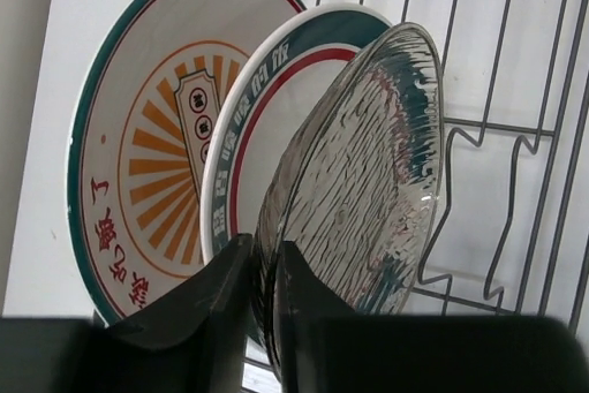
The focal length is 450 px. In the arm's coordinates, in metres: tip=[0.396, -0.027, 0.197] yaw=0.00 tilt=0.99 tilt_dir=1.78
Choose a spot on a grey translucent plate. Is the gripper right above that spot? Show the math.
Grey translucent plate: at (362, 180)
Where the gripper would land: (262, 245)
Error right in the image ≈ 0.027 m
Error up in the image ≈ 0.025 m
Image right, in the arm's axes = (cos(yaw), sin(yaw)) = (cos(0.00), sin(0.00)) = (1.000, 0.000)
Image up, in the arm's axes = (-sin(yaw), cos(yaw)) = (0.000, 1.000)
Move = error right * image right + error up * image up = 0.027 * (1.000, 0.000) + 0.025 * (0.000, 1.000) = (0.027, 0.025) m
Goal = tip + move = (0.396, -0.027) + (0.027, 0.025) = (0.423, -0.002) m
Distance to move = sqrt(0.027^2 + 0.025^2) = 0.037 m
Lined up (within 0.02 m)? 0.037 >= 0.02, so no
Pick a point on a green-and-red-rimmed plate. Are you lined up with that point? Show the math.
Green-and-red-rimmed plate: at (264, 111)
Where the gripper would land: (262, 245)
Error right in the image ≈ -0.015 m
Error up in the image ≈ 0.056 m
Image right, in the arm's axes = (cos(yaw), sin(yaw)) = (cos(0.00), sin(0.00)) = (1.000, 0.000)
Image up, in the arm's axes = (-sin(yaw), cos(yaw)) = (0.000, 1.000)
Move = error right * image right + error up * image up = -0.015 * (1.000, 0.000) + 0.056 * (0.000, 1.000) = (-0.015, 0.056) m
Goal = tip + move = (0.396, -0.027) + (-0.015, 0.056) = (0.381, 0.029) m
Distance to move = sqrt((-0.015)^2 + 0.056^2) = 0.058 m
Lined up (within 0.02 m)? 0.058 >= 0.02, so no
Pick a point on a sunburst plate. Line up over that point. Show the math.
Sunburst plate: at (149, 157)
Where the gripper would land: (262, 245)
Error right in the image ≈ -0.067 m
Error up in the image ≈ 0.037 m
Image right, in the arm's axes = (cos(yaw), sin(yaw)) = (cos(0.00), sin(0.00)) = (1.000, 0.000)
Image up, in the arm's axes = (-sin(yaw), cos(yaw)) = (0.000, 1.000)
Move = error right * image right + error up * image up = -0.067 * (1.000, 0.000) + 0.037 * (0.000, 1.000) = (-0.067, 0.037) m
Goal = tip + move = (0.396, -0.027) + (-0.067, 0.037) = (0.329, 0.010) m
Distance to move = sqrt((-0.067)^2 + 0.037^2) = 0.077 m
Lined up already (within 0.02 m)? 0.077 >= 0.02, so no
